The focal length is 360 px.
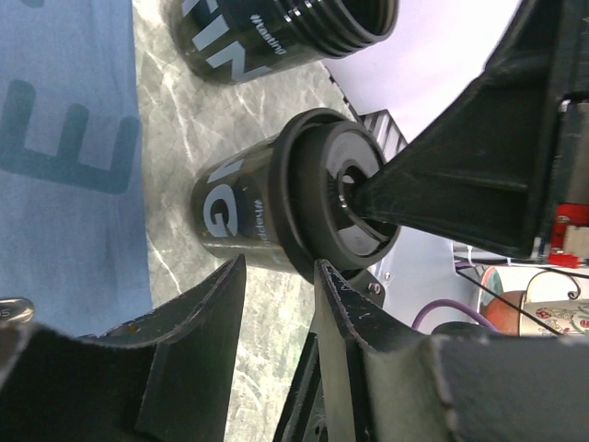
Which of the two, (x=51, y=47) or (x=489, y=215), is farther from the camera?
(x=51, y=47)

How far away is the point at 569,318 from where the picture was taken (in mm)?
550

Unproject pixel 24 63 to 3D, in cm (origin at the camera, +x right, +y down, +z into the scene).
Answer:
(-12.3, -7.3, 16.3)

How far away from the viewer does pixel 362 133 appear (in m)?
0.18

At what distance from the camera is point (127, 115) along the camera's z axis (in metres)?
0.20

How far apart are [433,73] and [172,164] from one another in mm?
287

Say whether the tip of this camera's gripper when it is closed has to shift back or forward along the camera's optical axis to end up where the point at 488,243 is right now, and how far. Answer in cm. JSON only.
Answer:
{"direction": "back", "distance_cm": 2.0}

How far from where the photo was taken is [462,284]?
60.5cm

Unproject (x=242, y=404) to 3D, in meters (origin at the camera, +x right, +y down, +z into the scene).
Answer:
(-0.035, 0.125, 0.247)

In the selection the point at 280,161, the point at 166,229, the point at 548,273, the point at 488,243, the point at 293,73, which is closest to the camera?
the point at 488,243

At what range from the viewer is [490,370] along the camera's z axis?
3.1cm

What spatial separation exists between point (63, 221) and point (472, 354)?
18.8cm

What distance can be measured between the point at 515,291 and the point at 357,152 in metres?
0.59

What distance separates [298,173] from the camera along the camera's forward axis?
0.513 feet

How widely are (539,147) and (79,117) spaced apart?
0.647ft

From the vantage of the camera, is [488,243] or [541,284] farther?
[541,284]

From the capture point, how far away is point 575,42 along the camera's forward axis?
0.329 feet

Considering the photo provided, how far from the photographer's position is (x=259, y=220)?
167 mm

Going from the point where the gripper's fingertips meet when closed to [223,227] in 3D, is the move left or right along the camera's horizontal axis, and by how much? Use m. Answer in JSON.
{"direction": "left", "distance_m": 0.032}

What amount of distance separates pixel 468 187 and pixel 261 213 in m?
0.09

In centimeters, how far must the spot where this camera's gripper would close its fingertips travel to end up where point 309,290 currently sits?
16.7

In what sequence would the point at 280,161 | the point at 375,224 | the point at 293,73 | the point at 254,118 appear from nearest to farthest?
the point at 280,161, the point at 375,224, the point at 254,118, the point at 293,73

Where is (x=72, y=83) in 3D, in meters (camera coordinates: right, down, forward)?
(-0.109, -0.069, 0.176)

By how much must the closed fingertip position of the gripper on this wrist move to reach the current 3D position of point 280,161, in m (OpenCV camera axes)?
(0.000, -0.044, 0.003)

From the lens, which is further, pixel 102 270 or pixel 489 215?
pixel 102 270

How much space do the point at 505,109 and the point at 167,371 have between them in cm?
13.2

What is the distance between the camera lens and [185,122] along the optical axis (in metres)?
0.23
